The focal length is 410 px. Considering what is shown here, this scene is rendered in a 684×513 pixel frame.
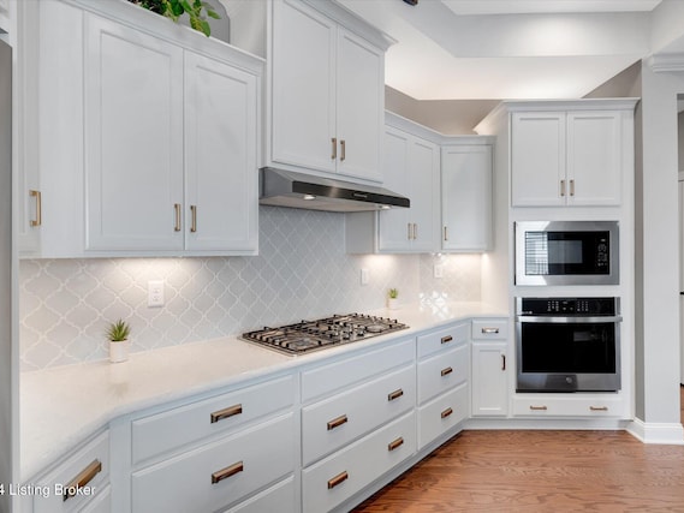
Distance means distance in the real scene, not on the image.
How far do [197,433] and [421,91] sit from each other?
3164 mm

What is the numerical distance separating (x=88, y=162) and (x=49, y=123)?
6.4 inches

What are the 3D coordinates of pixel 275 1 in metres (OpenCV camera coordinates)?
(-0.32, -1.24, 2.01)

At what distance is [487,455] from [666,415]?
54.5 inches

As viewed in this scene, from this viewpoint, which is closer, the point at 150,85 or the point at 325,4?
the point at 150,85

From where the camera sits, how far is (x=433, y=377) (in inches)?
107

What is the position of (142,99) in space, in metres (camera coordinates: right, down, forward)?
(-0.77, -0.61, 1.60)

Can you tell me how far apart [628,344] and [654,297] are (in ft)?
1.30

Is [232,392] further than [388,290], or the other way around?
[388,290]

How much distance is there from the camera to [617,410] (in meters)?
3.10

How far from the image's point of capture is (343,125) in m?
2.38

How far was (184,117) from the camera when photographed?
5.66 ft

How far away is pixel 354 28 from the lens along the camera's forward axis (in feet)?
7.93

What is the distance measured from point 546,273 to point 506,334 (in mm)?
553

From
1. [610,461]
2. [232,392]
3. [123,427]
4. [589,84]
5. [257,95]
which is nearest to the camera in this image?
[123,427]

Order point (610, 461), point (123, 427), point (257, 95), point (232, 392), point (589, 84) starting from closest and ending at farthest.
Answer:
point (123, 427) < point (232, 392) < point (257, 95) < point (610, 461) < point (589, 84)

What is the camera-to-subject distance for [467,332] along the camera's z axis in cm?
310

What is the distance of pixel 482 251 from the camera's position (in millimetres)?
3444

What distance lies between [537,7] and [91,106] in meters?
2.91

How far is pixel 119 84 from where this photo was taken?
1.53 metres

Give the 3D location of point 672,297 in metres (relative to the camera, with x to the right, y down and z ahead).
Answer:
(2.38, 0.29, 2.96)

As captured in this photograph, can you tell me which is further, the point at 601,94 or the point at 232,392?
the point at 601,94

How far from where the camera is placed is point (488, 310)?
3321 mm
